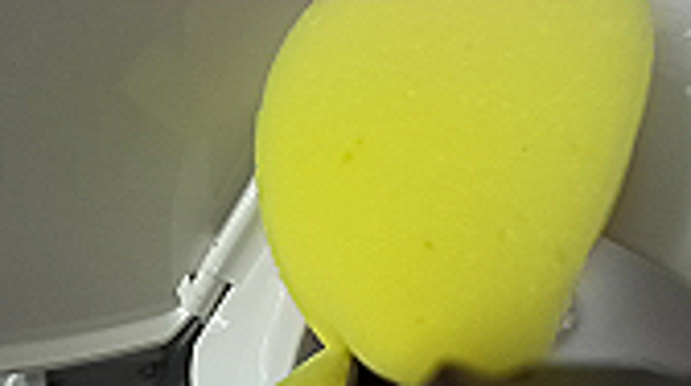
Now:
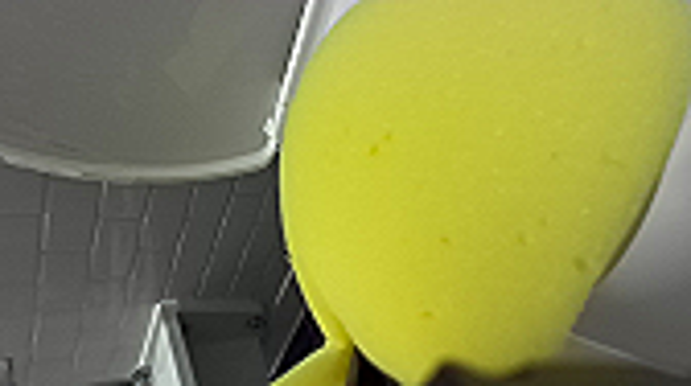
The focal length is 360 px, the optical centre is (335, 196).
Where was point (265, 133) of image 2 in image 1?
[185, 295]
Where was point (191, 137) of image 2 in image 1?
[61, 303]
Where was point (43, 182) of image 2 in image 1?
out of view
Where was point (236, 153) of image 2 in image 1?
[136, 320]
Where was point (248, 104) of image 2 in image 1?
[164, 261]
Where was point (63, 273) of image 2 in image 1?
out of view
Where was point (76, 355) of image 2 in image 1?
out of view
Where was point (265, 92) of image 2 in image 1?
[192, 248]
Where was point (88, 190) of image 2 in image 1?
out of view
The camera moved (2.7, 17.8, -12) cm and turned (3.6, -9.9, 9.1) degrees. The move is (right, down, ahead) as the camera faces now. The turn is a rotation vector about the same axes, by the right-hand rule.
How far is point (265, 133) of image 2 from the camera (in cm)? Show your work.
Match in image 1: (185, 295)
Lens distortion: small
Without the rotation = (185, 295) rotated by (-3.6, 9.9, -9.1) degrees = (270, 331)
Disparity in y = 331 - 133 = 198 px
Pixels from centre = 331 - 196 = 135 px
Depth = (focal length * move down - pixels from centre * move ahead) / disparity = (360 * 17.8 - 135 * (-12)) / 198 = (6408 - (-1620)) / 198 = 8028 / 198 = 40.5 cm
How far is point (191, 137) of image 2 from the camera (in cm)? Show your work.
Match in image 1: (61, 303)
Lens distortion: small
Without the rotation = (61, 303) rotated by (-3.6, 9.9, -9.1) degrees = (163, 350)
Disparity in y = 350 - 137 = 213 px
Pixels from centre = 350 - 196 = 154 px
Depth = (focal length * move down - pixels from centre * move ahead) / disparity = (360 * 17.8 - 154 * (-12)) / 213 = (6408 - (-1848)) / 213 = 8256 / 213 = 38.8 cm
